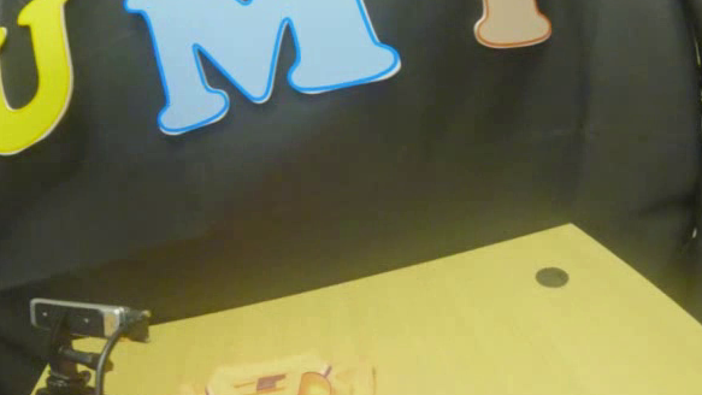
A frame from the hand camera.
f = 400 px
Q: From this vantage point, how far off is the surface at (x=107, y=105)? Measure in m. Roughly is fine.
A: Approx. 0.50 m
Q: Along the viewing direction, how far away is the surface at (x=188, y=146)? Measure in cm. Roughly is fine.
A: Approx. 54 cm
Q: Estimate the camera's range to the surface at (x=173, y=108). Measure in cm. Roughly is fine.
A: Approx. 51 cm
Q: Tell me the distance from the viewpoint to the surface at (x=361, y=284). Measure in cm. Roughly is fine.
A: Approx. 64 cm
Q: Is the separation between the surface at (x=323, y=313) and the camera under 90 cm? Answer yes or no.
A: Yes
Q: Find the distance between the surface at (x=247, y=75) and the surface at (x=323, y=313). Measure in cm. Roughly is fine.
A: Approx. 42 cm
